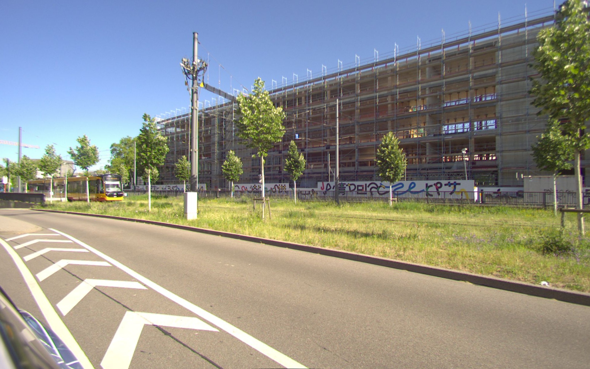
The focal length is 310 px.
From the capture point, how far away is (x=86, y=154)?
81.6 ft

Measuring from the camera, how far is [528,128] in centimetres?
3561

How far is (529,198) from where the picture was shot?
3067cm

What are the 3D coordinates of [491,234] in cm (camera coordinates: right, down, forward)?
(613, 151, 935)

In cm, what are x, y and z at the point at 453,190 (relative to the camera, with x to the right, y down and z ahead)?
(1809, 76, 3401)

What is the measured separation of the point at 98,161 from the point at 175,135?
2187 inches

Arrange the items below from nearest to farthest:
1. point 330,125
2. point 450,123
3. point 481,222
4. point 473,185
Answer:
point 481,222, point 473,185, point 450,123, point 330,125

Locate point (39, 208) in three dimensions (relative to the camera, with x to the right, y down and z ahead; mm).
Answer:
(-21680, 2138, 26523)

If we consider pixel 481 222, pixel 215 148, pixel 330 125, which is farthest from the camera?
pixel 215 148

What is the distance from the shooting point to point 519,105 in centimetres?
3628

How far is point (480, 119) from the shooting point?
37511 millimetres

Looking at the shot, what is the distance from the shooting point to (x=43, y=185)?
5083cm

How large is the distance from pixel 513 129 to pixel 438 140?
8.04 metres

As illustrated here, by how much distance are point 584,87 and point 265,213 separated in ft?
32.6

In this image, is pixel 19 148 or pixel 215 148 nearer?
pixel 19 148

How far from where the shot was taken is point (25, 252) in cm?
747

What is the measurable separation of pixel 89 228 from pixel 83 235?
8.16 feet

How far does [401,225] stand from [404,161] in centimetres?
1224

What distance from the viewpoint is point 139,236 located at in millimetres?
9856

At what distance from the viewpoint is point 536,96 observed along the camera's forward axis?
25.2 ft

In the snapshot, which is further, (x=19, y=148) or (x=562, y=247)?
(x=19, y=148)

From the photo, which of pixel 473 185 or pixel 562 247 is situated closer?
pixel 562 247

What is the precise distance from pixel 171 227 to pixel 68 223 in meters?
6.49
